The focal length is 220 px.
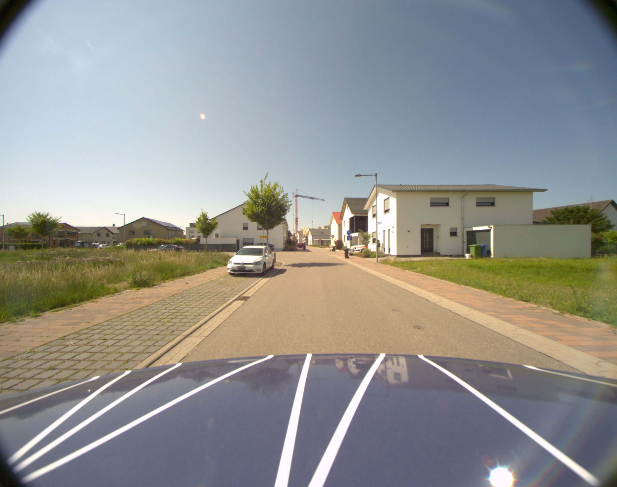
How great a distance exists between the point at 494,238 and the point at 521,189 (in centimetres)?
724

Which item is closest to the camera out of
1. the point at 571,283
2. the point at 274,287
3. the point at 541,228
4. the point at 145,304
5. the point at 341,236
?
the point at 145,304

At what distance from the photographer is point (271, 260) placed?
12.7 m

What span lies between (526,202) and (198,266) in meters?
26.3

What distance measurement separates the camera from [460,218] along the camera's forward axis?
735 inches

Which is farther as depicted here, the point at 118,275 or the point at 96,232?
the point at 96,232

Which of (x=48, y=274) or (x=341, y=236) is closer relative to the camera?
(x=48, y=274)

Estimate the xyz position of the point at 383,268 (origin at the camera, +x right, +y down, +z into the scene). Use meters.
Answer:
(4.49, 1.38, 13.13)

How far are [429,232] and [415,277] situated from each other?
39.1ft

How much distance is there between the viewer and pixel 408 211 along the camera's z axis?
1862 cm

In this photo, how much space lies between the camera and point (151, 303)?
19.8 feet

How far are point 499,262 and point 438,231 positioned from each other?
5793 millimetres

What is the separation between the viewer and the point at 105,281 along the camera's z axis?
8.04 m

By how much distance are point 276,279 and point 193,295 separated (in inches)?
163

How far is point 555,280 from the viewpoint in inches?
494

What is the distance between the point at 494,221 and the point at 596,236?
2864 cm

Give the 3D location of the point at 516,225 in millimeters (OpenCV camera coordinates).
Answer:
(17858, -1786, 18699)

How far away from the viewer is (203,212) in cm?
2703

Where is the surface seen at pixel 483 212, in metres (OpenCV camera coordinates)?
(14.98, -2.90, 18.66)

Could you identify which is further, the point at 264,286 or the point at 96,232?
the point at 96,232

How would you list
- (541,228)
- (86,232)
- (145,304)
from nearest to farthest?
(145,304) → (541,228) → (86,232)

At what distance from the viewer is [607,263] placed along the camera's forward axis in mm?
14045

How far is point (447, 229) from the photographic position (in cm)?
1870
